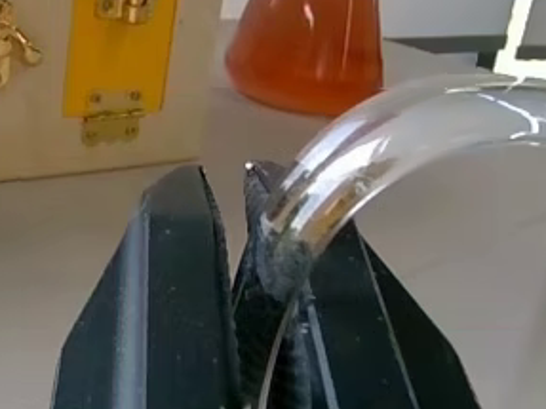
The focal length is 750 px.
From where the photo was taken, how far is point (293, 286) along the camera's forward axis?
0.074m

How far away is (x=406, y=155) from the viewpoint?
0.246 ft

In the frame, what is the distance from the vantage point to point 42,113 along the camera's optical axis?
0.902 feet

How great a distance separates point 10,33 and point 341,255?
20.9cm

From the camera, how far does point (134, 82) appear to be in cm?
30.1

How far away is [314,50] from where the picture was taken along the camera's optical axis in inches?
17.00

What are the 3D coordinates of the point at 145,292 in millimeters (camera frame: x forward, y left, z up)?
(67, 11, -8)

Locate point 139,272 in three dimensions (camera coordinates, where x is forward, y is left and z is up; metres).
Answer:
(0.069, 0.012, -0.006)

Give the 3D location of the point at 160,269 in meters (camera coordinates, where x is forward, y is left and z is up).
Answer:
(0.069, 0.010, -0.006)

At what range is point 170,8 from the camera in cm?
29.8

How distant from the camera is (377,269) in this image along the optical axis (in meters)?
0.075

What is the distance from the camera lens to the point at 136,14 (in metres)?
0.284

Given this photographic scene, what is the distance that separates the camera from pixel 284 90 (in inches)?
17.36
